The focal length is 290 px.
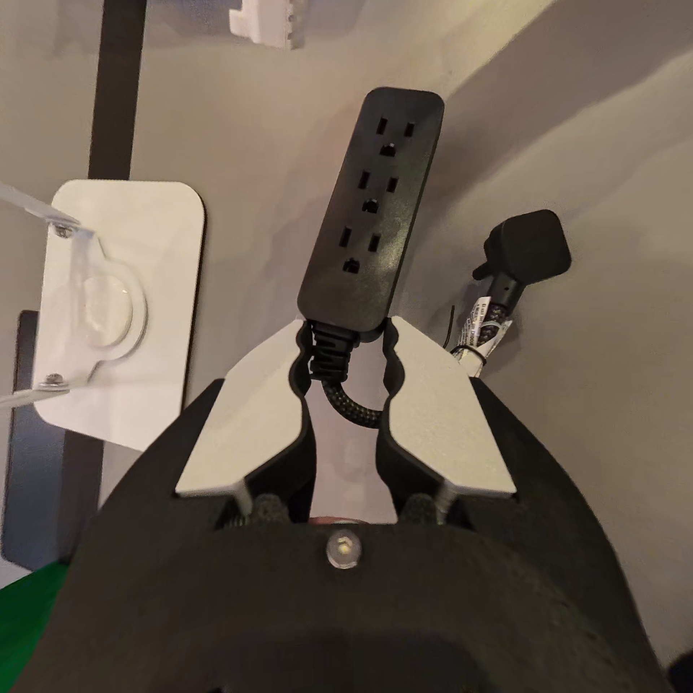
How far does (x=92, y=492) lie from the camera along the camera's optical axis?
26.8 cm

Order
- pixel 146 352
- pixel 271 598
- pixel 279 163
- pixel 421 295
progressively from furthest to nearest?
pixel 146 352, pixel 279 163, pixel 421 295, pixel 271 598

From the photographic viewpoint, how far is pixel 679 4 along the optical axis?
0.534ft

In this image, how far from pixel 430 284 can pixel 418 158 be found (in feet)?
0.278

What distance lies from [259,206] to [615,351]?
0.260 meters

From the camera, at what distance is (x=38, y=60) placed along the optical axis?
277 mm

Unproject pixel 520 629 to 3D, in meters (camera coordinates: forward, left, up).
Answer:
(0.041, -0.024, -0.040)

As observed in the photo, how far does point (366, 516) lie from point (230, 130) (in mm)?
313

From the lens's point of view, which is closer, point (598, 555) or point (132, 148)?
point (598, 555)

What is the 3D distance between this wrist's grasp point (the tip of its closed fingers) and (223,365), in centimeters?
13.9

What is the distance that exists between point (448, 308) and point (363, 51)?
192mm

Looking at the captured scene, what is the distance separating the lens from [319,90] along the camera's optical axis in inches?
8.39

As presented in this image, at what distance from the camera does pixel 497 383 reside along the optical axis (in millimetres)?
189

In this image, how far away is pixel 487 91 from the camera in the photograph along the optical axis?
0.187m

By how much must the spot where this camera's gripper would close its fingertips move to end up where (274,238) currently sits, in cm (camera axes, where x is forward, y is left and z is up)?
(8.1, 5.6, 7.3)

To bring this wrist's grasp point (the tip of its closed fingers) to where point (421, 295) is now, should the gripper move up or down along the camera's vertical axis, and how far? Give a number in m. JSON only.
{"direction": "up", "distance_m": 0.024}

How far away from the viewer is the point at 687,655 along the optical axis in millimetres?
166

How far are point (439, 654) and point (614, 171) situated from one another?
0.245m

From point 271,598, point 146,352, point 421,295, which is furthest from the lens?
point 146,352

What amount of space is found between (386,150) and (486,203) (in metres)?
0.091

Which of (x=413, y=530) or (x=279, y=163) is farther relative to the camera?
(x=279, y=163)

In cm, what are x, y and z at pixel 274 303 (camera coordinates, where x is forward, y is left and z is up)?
(22.4, 5.5, 3.3)

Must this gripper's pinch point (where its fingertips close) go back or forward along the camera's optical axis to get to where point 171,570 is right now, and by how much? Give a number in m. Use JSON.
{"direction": "back", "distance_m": 0.096}

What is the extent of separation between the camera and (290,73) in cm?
21.8

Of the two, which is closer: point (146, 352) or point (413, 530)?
point (413, 530)

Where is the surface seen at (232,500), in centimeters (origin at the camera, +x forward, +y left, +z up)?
(6.1, 2.4, -3.2)

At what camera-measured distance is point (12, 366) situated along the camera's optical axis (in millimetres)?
291
